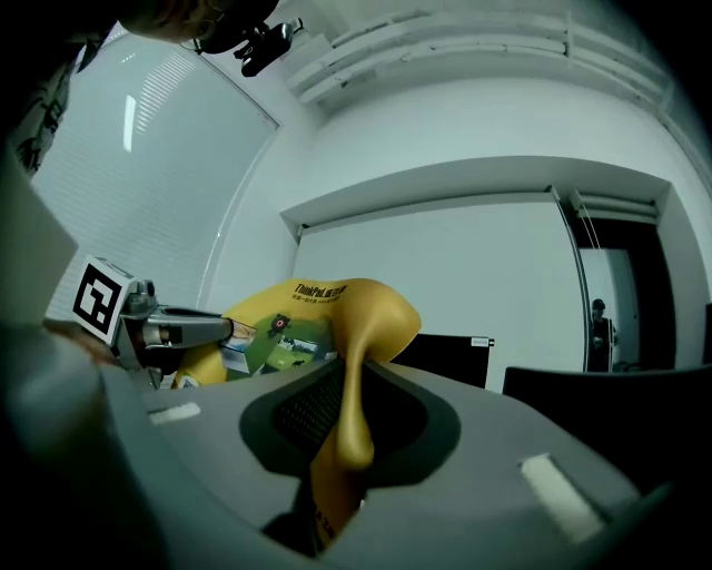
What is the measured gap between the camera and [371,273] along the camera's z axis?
0.671 m

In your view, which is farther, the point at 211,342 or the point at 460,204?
the point at 460,204

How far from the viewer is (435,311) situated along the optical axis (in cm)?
51.8

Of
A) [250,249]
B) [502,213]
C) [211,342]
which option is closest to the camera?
[211,342]

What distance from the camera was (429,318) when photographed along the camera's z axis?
20.45 inches

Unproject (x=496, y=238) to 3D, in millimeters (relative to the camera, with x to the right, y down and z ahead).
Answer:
(480, -144, 472)

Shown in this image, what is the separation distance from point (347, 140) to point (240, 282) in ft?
3.153

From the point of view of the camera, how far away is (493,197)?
1.655 ft

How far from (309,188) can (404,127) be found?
0.571 metres

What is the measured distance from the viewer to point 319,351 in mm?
159

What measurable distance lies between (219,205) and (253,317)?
2.504ft

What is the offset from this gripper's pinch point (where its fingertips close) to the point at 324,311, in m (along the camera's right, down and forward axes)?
(-0.030, -0.018, 0.080)

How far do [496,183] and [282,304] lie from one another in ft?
2.587

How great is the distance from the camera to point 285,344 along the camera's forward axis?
168mm

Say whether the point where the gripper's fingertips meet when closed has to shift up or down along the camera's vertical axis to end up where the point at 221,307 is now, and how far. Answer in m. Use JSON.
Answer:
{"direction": "down", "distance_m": 0.065}

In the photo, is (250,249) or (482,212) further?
(250,249)

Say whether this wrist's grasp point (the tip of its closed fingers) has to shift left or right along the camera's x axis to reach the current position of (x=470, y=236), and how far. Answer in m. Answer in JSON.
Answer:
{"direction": "right", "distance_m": 0.406}

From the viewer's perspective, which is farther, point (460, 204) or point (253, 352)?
point (460, 204)

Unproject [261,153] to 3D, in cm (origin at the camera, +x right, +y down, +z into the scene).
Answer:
(-54.5, -73.2, 75.1)

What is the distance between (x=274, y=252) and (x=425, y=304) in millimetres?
786

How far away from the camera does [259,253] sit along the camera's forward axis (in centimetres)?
78.0

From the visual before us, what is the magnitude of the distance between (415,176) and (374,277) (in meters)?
0.424

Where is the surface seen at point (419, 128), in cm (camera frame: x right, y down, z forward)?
(28.5, -69.1, 58.2)

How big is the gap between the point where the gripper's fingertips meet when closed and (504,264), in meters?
0.601

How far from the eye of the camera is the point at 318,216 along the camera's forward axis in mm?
871

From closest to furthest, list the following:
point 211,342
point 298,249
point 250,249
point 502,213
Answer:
point 211,342
point 502,213
point 250,249
point 298,249

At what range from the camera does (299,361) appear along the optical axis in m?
0.156
